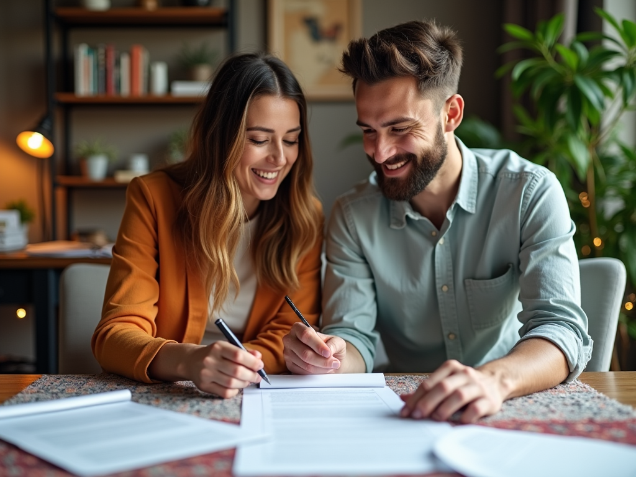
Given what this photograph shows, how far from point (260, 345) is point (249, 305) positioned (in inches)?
7.4

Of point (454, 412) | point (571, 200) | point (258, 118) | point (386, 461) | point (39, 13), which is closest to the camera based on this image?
point (386, 461)

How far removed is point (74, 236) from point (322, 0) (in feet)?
6.14

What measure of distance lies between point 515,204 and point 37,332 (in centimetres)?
202

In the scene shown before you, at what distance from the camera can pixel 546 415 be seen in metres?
0.93

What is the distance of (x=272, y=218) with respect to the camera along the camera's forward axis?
1.66 metres

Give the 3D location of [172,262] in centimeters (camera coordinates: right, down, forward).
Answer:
(-33, 5, 148)

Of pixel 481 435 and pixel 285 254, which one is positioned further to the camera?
pixel 285 254

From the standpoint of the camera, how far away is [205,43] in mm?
3641

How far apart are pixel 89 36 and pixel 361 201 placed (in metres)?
2.63

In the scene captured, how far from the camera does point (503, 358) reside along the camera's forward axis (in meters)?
1.08

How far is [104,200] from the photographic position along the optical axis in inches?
146

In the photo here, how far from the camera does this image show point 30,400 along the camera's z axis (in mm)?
1016

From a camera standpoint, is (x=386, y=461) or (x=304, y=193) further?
(x=304, y=193)

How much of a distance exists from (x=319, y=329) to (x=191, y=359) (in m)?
0.52

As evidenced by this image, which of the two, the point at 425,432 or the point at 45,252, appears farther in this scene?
the point at 45,252

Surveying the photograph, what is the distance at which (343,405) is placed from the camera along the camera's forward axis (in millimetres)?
985

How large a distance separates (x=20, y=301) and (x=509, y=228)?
210cm

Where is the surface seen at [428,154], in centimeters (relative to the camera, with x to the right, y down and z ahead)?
(26, -20, 153)

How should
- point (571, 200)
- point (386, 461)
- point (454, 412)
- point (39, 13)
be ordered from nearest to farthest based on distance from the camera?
point (386, 461)
point (454, 412)
point (571, 200)
point (39, 13)

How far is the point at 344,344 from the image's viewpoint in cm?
128

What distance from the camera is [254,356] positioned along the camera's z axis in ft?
3.45

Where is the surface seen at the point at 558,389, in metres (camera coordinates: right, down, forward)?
(0.41, 0.25, 1.09)
